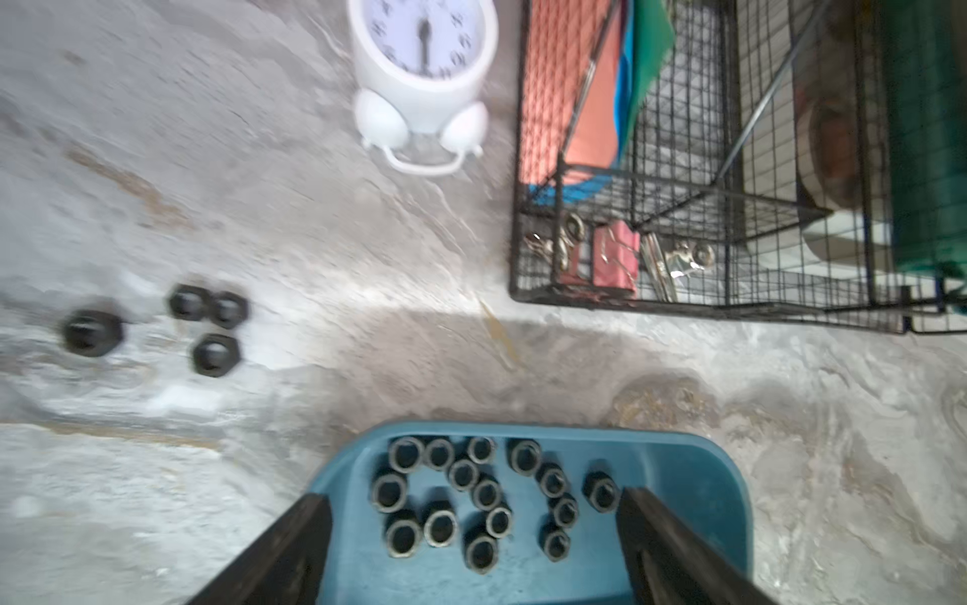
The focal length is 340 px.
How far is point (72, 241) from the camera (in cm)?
18.0
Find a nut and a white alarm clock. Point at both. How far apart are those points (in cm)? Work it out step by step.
Nut: at (189, 299), depth ≈ 18.8 cm
White alarm clock: at (424, 45), depth ≈ 20.1 cm
Gap in the image plane ≈ 19.1 cm
Depth gap = 20.1 - 18.8 = 1.3 cm
Straight-line distance = √(gap in the image plane² + depth gap²) = √(19.1² + 1.3²) = 19.1 cm
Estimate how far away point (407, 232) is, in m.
0.22
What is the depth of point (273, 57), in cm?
20.9
